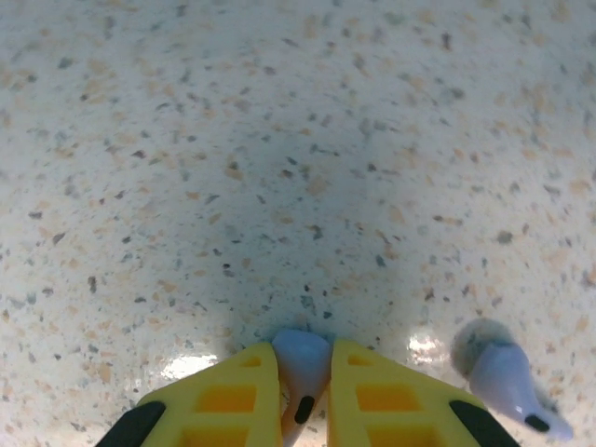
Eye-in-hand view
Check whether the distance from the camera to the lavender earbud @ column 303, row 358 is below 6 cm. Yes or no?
no

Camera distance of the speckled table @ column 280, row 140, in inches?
It's about 3.4 in away.

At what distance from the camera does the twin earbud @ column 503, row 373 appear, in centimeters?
About 8.4 cm.

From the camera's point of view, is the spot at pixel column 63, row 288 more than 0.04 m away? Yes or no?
yes

